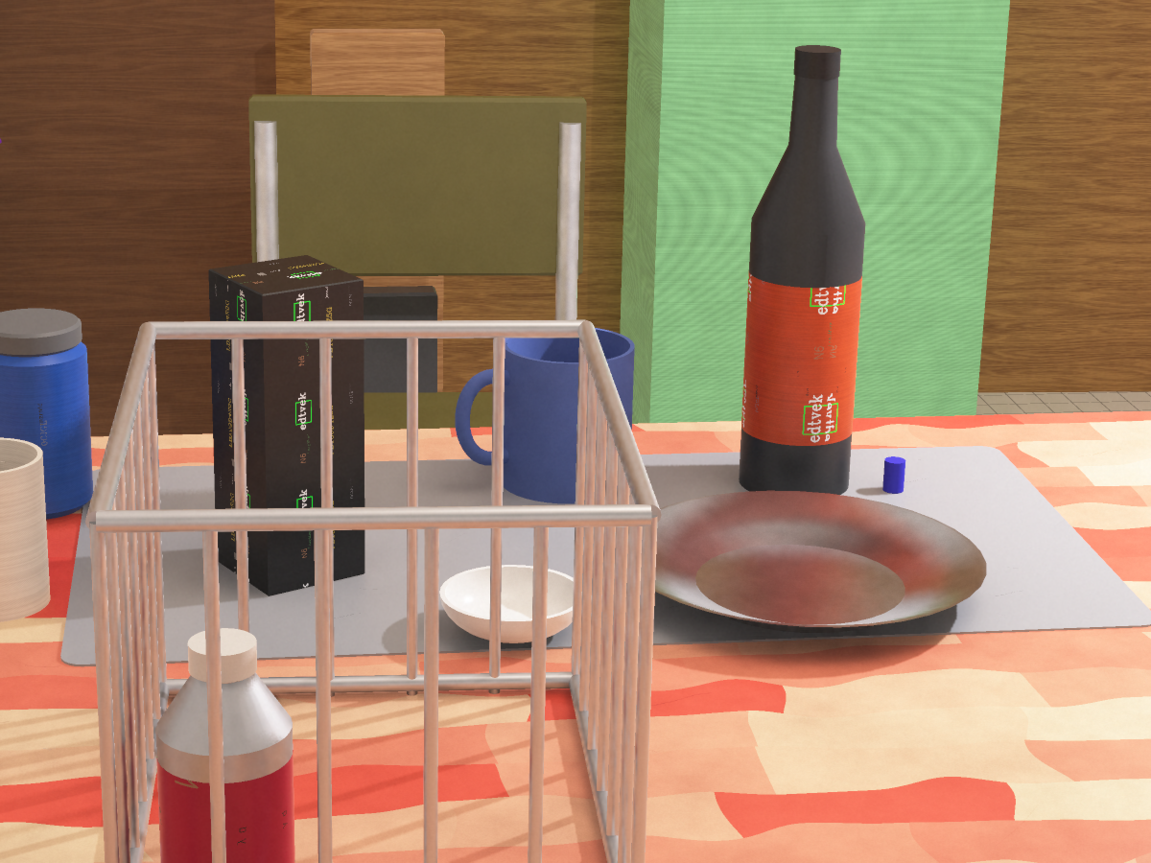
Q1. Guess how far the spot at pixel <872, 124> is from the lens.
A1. roughly 400 centimeters

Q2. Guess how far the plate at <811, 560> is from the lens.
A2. roughly 149 centimeters

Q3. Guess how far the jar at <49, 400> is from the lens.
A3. roughly 151 centimeters

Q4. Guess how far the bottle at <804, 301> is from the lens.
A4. roughly 156 centimeters

